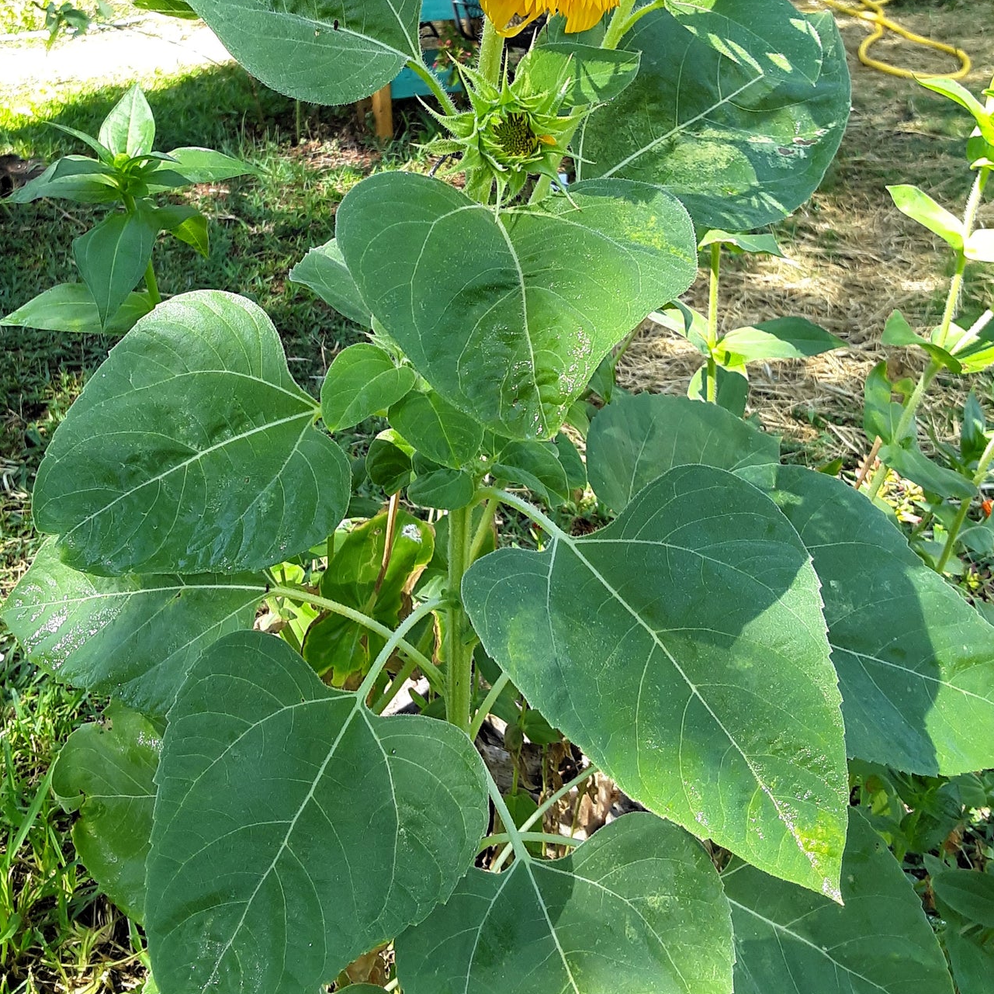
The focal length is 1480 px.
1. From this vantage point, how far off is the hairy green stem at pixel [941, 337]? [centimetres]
88.6
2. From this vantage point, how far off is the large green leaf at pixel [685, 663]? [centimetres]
53.2
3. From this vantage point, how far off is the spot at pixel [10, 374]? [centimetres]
145.8
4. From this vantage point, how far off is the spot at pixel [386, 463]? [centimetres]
66.2
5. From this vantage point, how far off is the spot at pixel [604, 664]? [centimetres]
53.3
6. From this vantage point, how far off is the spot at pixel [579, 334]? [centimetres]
48.2
